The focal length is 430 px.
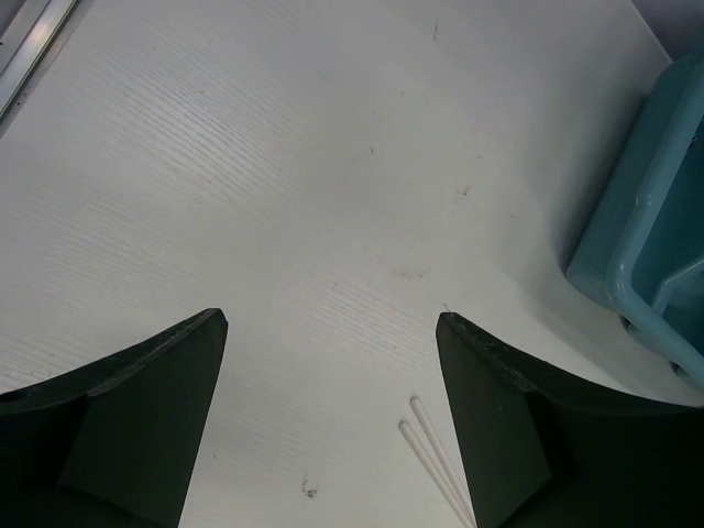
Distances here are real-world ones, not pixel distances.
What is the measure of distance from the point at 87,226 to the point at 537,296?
14.96 inches

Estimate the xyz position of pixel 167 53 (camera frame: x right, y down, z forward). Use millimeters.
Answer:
(-112, -135, 264)

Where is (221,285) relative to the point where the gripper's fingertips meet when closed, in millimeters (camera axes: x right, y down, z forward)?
(-80, -7, 141)

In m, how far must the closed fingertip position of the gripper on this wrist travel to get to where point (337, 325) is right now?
0.181

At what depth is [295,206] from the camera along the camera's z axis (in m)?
0.307

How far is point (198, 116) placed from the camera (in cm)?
27.5

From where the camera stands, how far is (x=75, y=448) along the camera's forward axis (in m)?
0.069

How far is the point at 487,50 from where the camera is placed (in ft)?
1.200

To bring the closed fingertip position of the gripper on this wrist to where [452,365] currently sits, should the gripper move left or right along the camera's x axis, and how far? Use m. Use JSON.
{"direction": "right", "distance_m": 0.038}

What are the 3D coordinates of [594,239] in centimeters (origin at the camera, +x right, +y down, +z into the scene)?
(22.2, -2.9, 38.4)

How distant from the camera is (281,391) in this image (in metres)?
0.315

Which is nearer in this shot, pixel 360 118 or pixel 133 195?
pixel 133 195

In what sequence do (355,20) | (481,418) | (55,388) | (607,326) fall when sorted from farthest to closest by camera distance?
(607,326) > (355,20) > (481,418) > (55,388)

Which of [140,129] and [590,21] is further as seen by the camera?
[590,21]

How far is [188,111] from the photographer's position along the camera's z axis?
27.2 centimetres

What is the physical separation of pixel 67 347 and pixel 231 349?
9.8cm

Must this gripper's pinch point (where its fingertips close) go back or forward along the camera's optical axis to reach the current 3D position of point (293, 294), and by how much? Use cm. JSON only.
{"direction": "forward", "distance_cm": 16.3}

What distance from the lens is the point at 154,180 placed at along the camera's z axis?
0.268 m

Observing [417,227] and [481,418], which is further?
[417,227]

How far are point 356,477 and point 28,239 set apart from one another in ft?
0.940

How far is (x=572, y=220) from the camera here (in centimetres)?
42.8

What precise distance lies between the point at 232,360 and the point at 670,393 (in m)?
0.543

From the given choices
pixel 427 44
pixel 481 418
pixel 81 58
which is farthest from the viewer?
pixel 427 44

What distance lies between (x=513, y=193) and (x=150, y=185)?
302mm

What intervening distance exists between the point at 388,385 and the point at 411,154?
188 millimetres

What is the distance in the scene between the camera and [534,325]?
1.374 feet

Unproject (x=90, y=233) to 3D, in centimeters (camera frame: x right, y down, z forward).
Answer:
(-15.4, -2.2, 25.5)
